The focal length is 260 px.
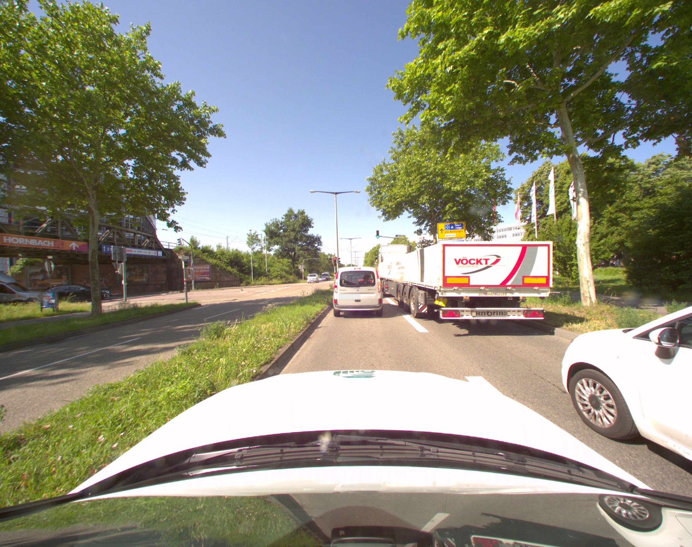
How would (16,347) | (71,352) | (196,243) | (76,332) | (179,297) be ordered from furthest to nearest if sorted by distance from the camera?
1. (196,243)
2. (179,297)
3. (76,332)
4. (16,347)
5. (71,352)

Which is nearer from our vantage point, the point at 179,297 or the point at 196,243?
the point at 179,297

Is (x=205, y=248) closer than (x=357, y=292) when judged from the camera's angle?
No

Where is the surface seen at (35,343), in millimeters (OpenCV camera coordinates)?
(-9040, 2012, 7427)

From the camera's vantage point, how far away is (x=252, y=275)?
48.1 metres

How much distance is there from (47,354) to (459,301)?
37.4 ft

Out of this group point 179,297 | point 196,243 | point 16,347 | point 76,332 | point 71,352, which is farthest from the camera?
point 196,243

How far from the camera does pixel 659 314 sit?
2.03 m

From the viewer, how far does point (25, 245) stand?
23438 millimetres

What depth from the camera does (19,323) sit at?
1165cm

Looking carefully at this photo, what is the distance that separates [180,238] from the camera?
96.6 feet

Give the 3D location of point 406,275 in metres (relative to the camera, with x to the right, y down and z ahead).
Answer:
(2.07, 0.14, 9.71)

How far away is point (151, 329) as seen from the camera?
29.2ft

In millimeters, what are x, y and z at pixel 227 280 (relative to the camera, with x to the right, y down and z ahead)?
(-21453, 1422, 44955)

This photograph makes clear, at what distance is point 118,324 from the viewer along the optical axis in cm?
1004

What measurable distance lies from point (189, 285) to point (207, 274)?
9.83ft

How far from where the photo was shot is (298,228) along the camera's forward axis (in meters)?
73.1

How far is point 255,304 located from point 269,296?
7094mm

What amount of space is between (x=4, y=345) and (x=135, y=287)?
38.7m

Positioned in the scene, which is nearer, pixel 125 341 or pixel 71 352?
pixel 71 352

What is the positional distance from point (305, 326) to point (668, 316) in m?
6.09

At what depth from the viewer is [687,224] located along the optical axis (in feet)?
33.9

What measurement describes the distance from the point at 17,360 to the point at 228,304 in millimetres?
10892
